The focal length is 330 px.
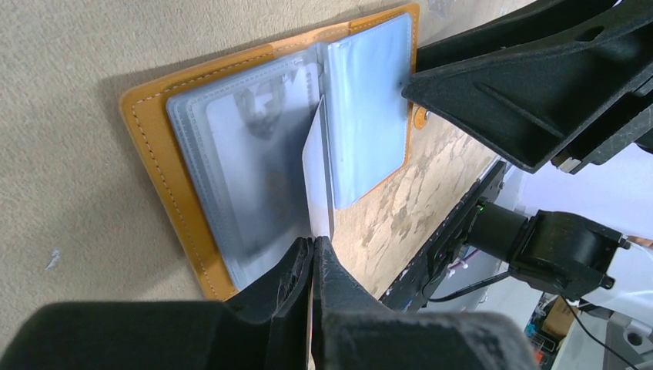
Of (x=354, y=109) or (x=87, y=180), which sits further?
(x=354, y=109)

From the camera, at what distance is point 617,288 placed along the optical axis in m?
0.317

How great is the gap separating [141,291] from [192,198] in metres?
0.045

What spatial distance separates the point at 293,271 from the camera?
0.099 m

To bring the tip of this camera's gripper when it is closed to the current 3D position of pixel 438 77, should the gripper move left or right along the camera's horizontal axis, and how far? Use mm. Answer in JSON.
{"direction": "right", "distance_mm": 62}

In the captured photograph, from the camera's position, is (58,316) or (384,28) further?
(384,28)

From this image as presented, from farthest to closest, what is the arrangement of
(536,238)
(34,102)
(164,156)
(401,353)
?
1. (536,238)
2. (164,156)
3. (34,102)
4. (401,353)

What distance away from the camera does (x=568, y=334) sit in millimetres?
2404

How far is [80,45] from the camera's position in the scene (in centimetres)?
8.5

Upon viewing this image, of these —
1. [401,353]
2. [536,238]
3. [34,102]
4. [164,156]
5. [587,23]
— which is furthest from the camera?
[536,238]

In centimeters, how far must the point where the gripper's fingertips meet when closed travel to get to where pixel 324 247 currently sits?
2.5

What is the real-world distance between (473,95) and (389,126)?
48mm

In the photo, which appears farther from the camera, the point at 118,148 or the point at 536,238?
the point at 536,238

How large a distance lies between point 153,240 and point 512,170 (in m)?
0.567

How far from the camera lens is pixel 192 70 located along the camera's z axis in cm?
10.5

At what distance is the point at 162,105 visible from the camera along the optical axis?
3.86 inches

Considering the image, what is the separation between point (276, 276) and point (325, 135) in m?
0.081

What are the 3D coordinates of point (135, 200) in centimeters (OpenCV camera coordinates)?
(-6.6, 0.4, 11.1)

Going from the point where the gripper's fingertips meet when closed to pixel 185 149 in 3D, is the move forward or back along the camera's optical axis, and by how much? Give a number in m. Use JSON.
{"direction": "back", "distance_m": 0.043}

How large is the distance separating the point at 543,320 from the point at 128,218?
10.077ft

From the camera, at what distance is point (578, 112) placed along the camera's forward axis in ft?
0.486

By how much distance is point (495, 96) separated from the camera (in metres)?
0.160

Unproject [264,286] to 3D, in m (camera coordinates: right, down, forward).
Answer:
(-0.018, 0.026, 0.087)

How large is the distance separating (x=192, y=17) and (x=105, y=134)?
0.146 ft

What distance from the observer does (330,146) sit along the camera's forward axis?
0.537 ft

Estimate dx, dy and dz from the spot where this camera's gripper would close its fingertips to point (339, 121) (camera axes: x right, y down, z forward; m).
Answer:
(0.011, -0.057, 0.010)

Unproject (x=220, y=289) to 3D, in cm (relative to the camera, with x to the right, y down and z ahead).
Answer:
(-4.8, 4.3, 14.1)
